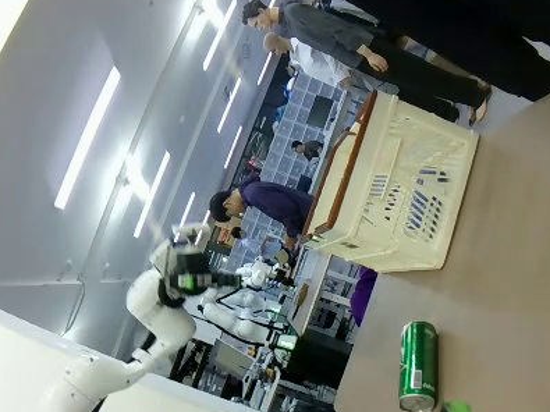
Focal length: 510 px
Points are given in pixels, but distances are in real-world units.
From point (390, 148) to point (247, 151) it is 454.9 cm.
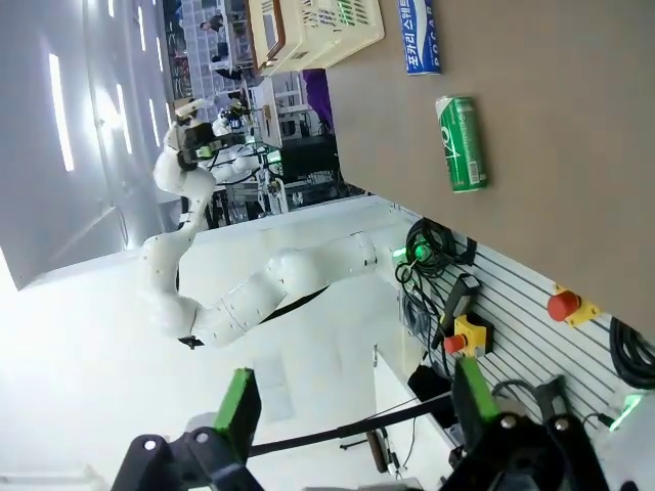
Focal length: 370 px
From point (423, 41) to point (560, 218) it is 31.6 cm.
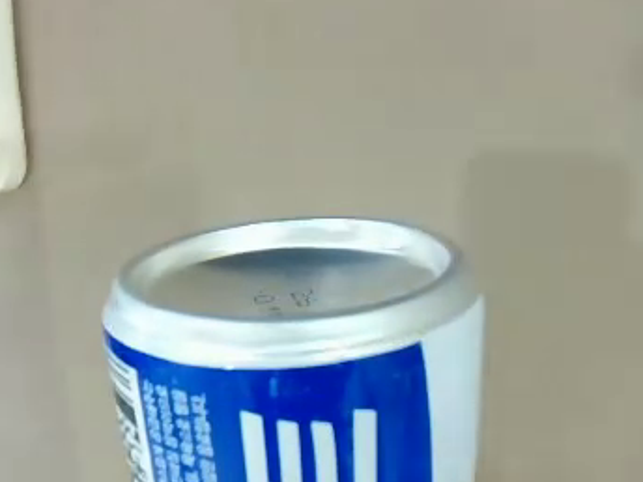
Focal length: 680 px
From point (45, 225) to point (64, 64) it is 8.0 cm.
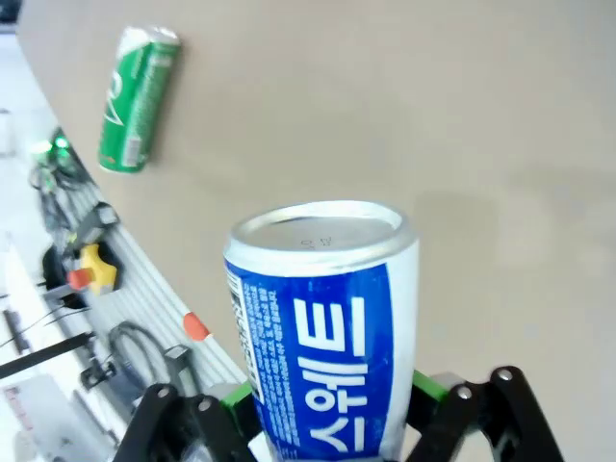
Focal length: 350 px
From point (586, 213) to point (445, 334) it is 11.8 cm.
